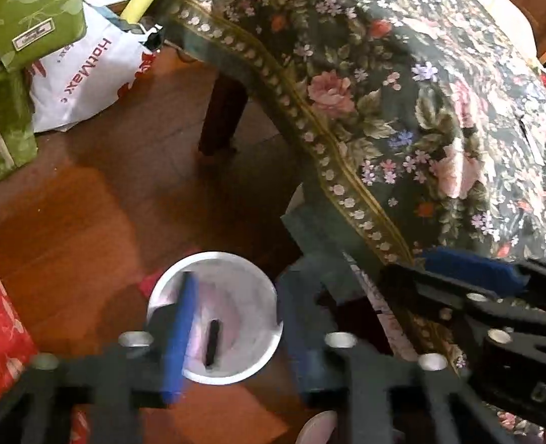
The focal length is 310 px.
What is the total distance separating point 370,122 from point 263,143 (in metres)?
0.492

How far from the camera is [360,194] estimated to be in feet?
0.976

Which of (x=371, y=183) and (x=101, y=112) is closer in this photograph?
(x=371, y=183)

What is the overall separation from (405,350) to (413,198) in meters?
0.217

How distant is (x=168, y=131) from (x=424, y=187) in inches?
22.43

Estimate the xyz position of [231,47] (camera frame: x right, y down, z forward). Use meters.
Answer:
(-0.048, -0.220, 0.345)

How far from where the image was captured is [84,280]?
495 mm

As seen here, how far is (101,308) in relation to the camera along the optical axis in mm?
491

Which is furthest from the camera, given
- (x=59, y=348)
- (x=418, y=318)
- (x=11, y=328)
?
(x=59, y=348)

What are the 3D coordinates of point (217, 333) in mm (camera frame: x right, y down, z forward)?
(-93, 197, 515)

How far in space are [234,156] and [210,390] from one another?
1.650 ft

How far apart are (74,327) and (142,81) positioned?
23.63 inches

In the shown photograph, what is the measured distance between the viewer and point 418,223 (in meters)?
0.294

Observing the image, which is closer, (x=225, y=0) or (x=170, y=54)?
(x=225, y=0)

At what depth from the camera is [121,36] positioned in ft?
1.677

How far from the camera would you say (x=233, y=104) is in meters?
0.523

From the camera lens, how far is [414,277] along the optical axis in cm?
11.9

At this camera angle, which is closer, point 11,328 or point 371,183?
point 371,183

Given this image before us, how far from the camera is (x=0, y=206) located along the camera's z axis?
460mm

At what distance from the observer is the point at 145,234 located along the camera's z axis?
22.34 inches

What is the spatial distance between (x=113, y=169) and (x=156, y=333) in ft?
1.964

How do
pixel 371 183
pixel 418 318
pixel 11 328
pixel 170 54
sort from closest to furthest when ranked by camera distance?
pixel 371 183
pixel 418 318
pixel 11 328
pixel 170 54

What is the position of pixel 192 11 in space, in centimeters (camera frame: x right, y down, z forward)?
(-9.3, -25.9, 30.8)
